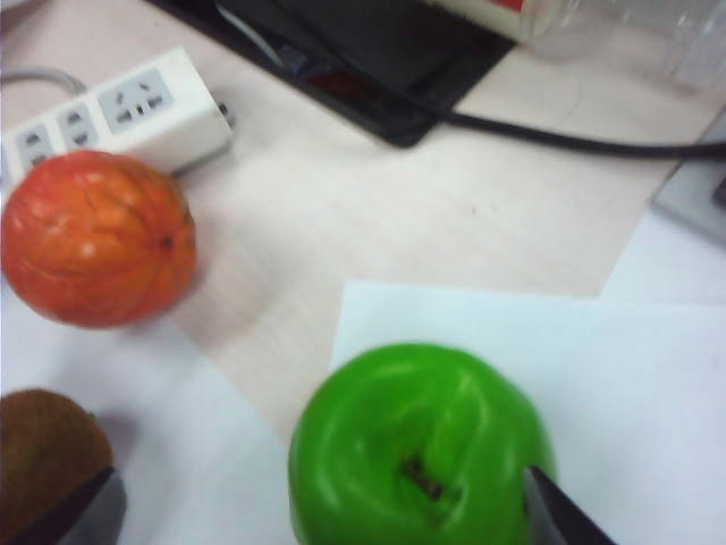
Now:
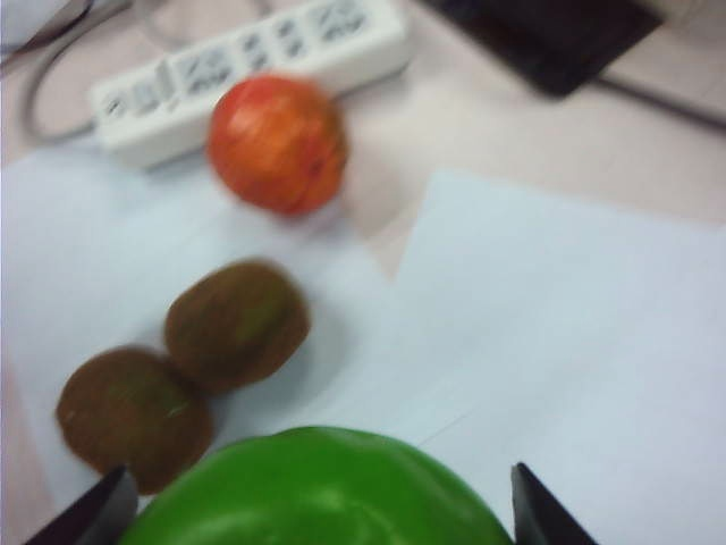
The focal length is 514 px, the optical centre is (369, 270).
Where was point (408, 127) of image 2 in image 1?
[243, 206]
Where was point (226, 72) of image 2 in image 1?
[2, 178]
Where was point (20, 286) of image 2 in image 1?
out of view
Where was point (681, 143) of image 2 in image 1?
[555, 174]
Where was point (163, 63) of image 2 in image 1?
out of view
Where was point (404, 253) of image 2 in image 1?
[245, 365]
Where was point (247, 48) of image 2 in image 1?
[29, 144]
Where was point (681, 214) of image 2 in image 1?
[569, 258]
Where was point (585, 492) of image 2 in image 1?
out of view
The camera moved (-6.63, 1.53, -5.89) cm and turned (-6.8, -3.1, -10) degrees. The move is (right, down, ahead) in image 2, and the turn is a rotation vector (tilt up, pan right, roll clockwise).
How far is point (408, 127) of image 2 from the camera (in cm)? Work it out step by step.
Same point in image 1: (243, 206)
Lens distortion: small
With the camera's turn undone = (243, 206) rotated by (6.8, 3.1, 10) degrees = (288, 125)
Disparity in x = 288 − 408 = -120 px
Pixels from centre = 288 − 369 = -81 px
Depth = (focal length × move right − pixels from centre × move ahead) ÷ disparity = (514 × (-6.63) − (-81) × (-5.89)) ÷ (-120) = (-3407.82 − 477.09) ÷ (-120) = -3884.91 ÷ (-120) = 32.4 cm
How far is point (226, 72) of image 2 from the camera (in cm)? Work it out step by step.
Same point in image 1: (2, 178)
Lens distortion: small
With the camera's turn undone = (2, 178) rotated by (6.8, 3.1, 10) degrees = (57, 57)
Disparity in x = 57 − 226 = -169 px
Pixels from centre = 57 − 369 = -312 px
Depth = (focal length × move right − pixels from centre × move ahead) ÷ disparity = (514 × (-6.63) − (-312) × (-5.89)) ÷ (-169) = (-3407.82 − 1837.68) ÷ (-169) = -5245.5 ÷ (-169) = 31.0 cm
